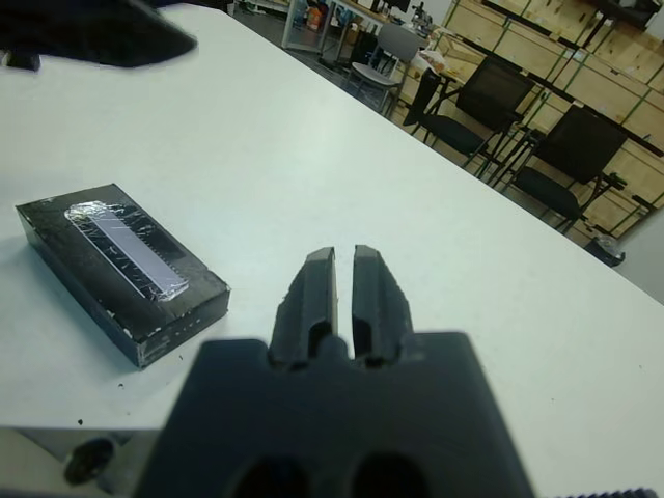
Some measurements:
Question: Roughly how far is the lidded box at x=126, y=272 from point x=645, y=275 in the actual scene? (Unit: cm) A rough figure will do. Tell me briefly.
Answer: Roughly 300 cm in a straight line.

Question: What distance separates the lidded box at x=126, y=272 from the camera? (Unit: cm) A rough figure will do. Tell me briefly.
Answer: Approximately 17 cm.

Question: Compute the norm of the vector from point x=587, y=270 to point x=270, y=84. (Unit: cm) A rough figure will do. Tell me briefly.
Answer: It comes to 59 cm.

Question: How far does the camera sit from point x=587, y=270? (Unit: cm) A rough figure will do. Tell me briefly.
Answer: 46 cm from the camera.

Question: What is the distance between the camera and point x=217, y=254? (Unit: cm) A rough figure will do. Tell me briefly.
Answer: I'd say 23 cm.

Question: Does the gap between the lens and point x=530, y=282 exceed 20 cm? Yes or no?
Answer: yes

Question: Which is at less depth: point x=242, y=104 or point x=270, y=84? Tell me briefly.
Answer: Point x=242, y=104, it seems.

